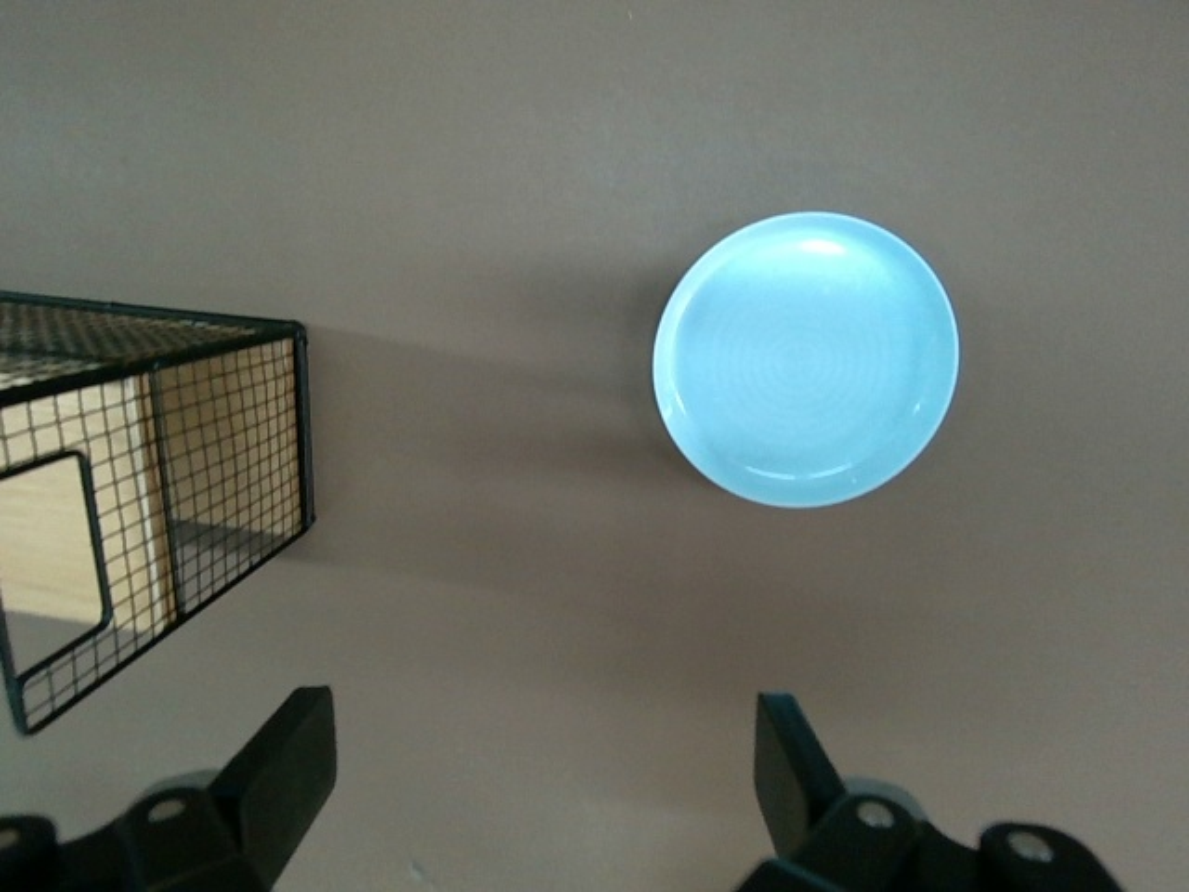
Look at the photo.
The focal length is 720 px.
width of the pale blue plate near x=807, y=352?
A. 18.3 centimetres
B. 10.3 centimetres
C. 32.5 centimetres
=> A
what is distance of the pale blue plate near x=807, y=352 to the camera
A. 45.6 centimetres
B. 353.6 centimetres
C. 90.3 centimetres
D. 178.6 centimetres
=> A
